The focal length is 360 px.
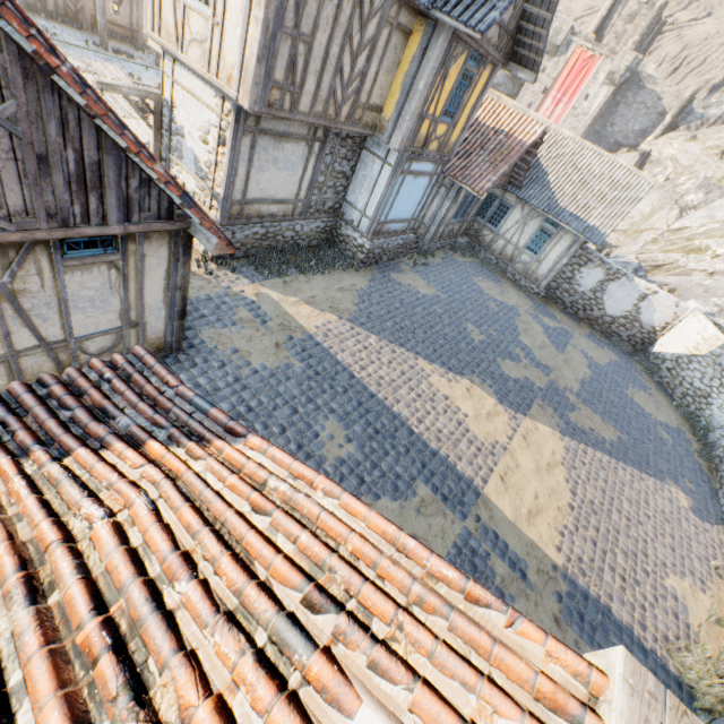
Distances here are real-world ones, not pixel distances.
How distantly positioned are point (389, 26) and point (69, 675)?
473 inches

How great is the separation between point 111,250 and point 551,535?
392 inches

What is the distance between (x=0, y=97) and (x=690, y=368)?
2242 centimetres

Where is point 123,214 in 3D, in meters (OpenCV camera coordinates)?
(-3.10, -1.92, 4.71)

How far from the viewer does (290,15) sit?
6.93 metres

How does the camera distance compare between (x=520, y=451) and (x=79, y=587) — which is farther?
(x=520, y=451)

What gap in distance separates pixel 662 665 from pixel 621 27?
5915 cm

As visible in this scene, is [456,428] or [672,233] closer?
[456,428]

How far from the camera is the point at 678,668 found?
700 cm

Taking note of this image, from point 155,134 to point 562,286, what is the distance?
18343 millimetres

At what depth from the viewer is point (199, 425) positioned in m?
2.75

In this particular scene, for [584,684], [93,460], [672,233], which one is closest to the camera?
[584,684]

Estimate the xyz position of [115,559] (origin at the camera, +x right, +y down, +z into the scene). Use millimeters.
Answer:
(-1242, 996, 1827)

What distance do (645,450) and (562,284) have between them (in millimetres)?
9428

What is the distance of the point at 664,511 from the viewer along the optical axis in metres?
10.3

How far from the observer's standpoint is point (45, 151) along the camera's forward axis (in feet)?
12.2

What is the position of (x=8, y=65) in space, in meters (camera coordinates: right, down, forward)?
(-3.06, -2.57, 3.13)

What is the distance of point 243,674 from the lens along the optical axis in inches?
59.2

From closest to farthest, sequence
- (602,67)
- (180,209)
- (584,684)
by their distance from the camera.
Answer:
(584,684)
(180,209)
(602,67)

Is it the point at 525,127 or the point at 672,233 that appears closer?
the point at 525,127

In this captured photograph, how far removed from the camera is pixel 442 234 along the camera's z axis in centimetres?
1753

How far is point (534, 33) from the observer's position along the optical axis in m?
10.8

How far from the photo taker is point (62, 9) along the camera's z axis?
19844 mm
